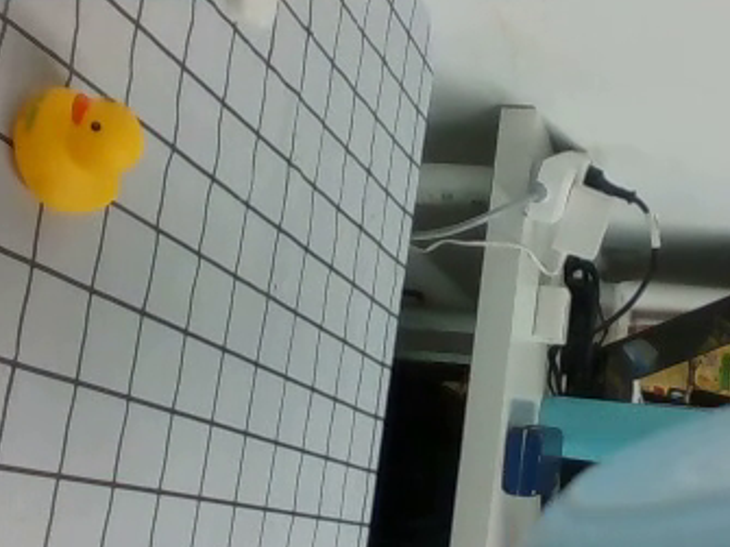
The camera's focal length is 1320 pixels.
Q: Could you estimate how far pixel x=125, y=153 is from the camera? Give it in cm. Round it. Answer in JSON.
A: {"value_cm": 49}
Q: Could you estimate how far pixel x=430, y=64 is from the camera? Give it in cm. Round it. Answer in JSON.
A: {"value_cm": 104}
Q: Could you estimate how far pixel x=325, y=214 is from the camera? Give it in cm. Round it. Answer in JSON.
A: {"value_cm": 81}
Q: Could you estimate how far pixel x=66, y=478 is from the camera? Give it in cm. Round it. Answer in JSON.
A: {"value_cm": 53}
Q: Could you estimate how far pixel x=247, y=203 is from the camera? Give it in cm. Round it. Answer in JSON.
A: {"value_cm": 69}
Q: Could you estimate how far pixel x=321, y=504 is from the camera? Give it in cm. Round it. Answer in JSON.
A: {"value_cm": 82}
